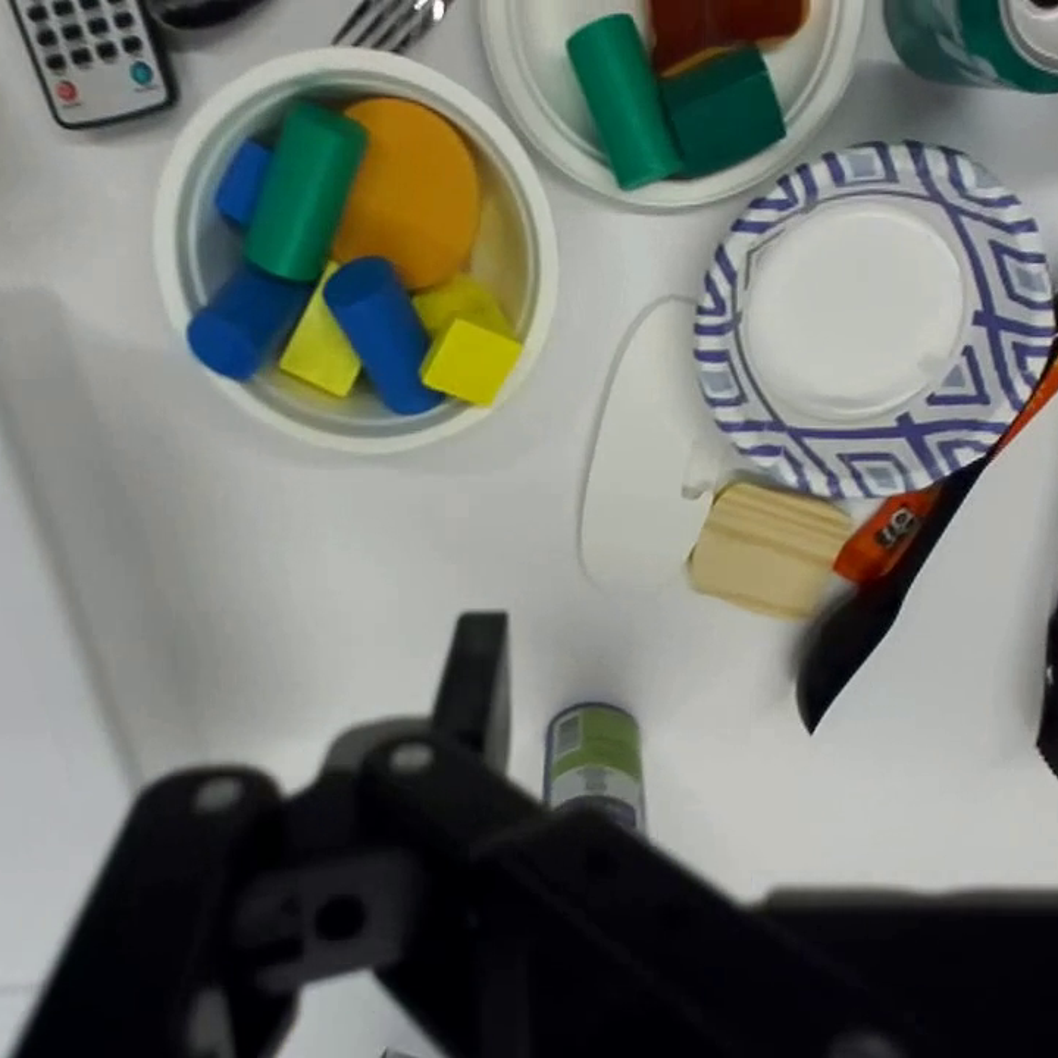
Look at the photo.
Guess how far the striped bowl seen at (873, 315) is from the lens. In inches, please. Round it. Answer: 19
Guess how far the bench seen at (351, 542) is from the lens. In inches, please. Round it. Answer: 21
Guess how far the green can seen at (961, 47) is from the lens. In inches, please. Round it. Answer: 14
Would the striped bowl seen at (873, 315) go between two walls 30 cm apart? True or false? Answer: True.
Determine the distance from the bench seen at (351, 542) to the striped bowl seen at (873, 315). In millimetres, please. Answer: 269
